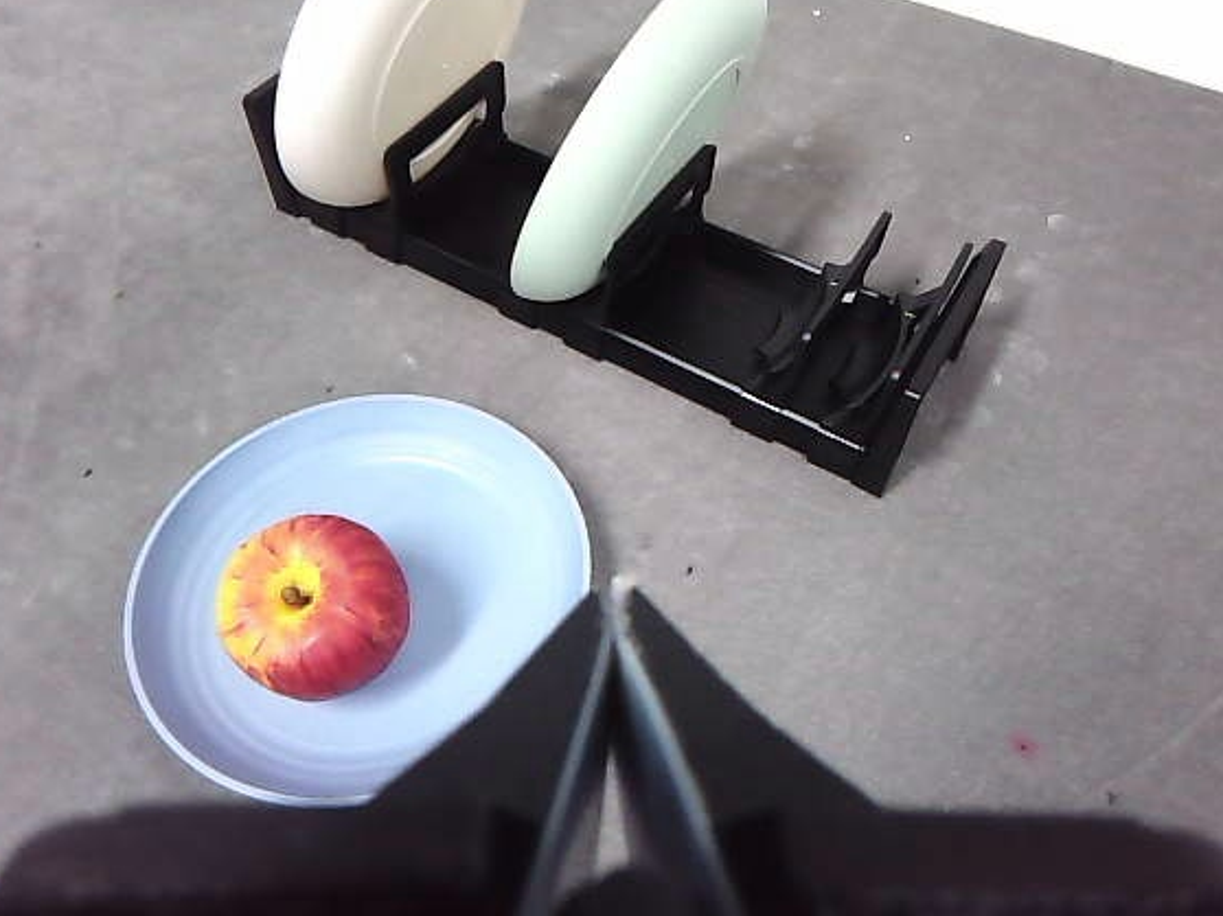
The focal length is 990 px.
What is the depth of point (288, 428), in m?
0.479
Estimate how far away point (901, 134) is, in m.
0.656
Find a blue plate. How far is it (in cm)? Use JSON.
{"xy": [472, 505], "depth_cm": 47.8}
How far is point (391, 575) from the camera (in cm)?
40.5
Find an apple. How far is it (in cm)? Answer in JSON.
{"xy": [310, 597], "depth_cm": 39.1}
